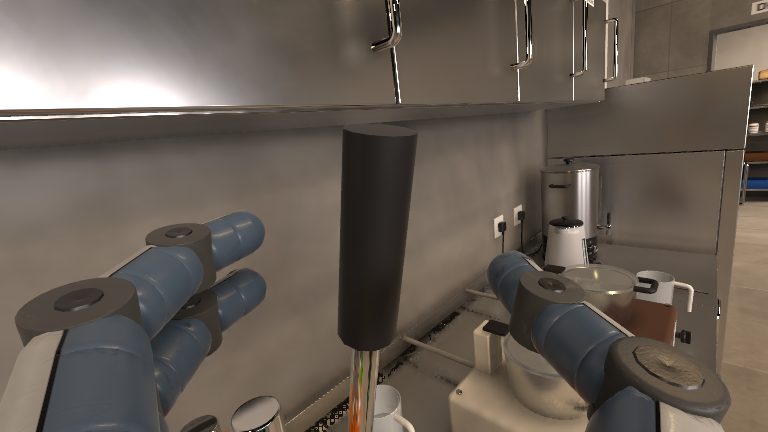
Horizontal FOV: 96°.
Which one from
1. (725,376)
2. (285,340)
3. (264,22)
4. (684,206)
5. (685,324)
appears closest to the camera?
(264,22)

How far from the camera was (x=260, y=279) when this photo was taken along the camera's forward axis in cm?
12.7

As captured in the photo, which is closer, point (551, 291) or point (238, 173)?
point (551, 291)

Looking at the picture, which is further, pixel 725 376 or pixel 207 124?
pixel 725 376

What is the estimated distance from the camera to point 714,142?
4.536ft

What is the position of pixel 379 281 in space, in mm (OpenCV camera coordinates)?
(-2, 26, 137)

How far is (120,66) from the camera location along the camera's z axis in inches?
10.92

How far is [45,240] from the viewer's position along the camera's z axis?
466mm

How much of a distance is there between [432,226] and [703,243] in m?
1.267

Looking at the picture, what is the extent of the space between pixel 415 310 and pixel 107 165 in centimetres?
84.9

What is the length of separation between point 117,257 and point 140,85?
14.00 inches

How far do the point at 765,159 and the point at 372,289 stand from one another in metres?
7.020

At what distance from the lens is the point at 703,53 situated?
3.132 meters

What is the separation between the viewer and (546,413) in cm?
61.4

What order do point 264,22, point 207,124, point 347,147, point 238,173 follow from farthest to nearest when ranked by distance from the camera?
point 238,173
point 207,124
point 264,22
point 347,147

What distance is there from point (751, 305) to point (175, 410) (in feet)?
11.842

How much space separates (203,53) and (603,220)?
188.7cm

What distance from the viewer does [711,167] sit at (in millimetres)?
1406

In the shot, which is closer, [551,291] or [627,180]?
[551,291]

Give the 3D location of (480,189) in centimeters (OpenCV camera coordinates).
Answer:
(37.4, -10.3, 133.7)

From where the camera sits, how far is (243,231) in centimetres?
11.1

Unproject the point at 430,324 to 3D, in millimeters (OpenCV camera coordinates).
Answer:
(150, 349, 1112)

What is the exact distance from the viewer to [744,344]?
7.000 feet
